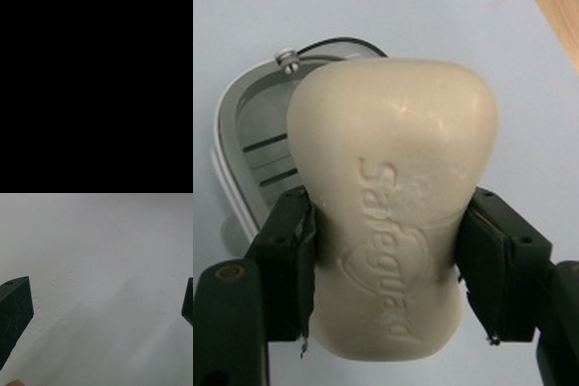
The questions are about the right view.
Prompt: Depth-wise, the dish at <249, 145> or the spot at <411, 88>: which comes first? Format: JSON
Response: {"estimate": "spot at <411, 88>"}

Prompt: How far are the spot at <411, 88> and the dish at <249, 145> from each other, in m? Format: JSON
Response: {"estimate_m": 0.094}

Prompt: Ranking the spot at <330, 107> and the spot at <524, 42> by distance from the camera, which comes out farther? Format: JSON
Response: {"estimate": "spot at <524, 42>"}

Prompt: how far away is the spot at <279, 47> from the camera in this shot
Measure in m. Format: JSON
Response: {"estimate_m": 0.191}

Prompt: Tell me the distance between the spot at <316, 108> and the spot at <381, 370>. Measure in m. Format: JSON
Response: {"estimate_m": 0.164}

